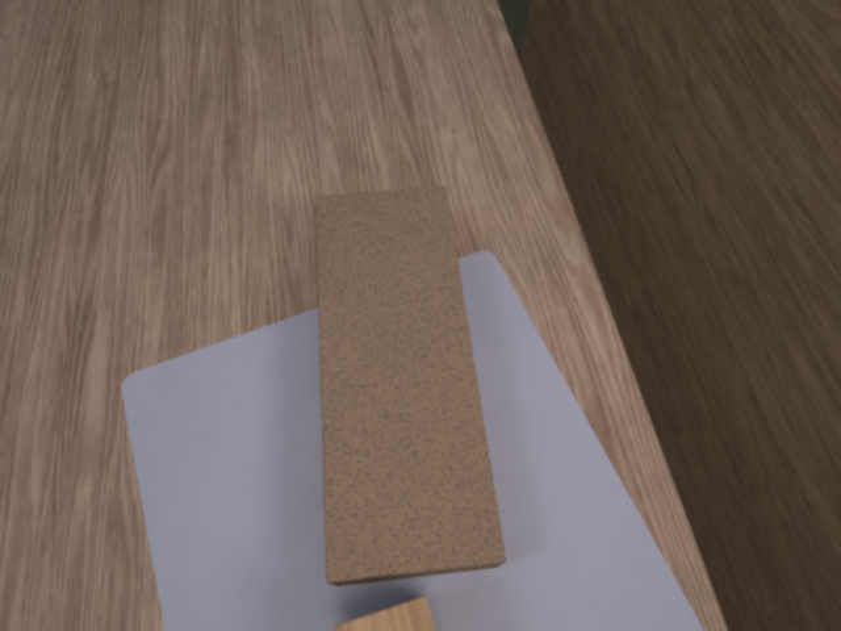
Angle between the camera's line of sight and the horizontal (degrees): 63
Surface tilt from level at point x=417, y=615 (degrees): 0
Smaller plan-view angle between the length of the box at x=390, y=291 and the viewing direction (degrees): 6
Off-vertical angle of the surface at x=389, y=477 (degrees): 90
